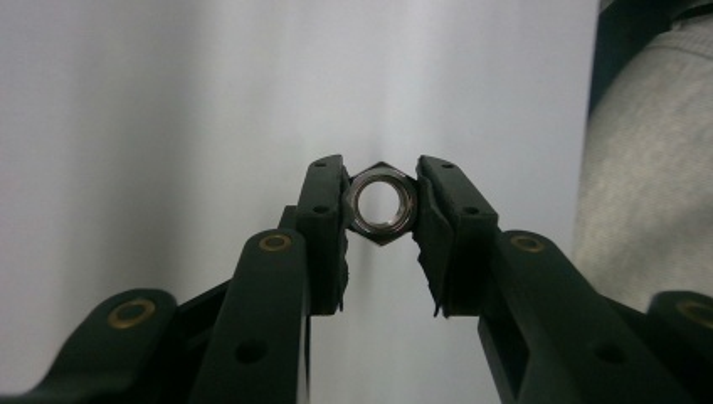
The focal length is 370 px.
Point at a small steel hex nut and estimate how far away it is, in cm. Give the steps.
Pixel: (384, 231)
Edges: (350, 186), (415, 222)
Size in the image = √((415 - 350)² + (222 - 186)²) = 74 px
Actual size ≈ 2.1 cm
Depth = focal length · actual size / size in the image = 370 · 2.1 / 74 = 10.5 cm
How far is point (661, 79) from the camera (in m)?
0.18
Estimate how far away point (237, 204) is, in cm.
13.7
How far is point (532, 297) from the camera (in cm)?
6.1
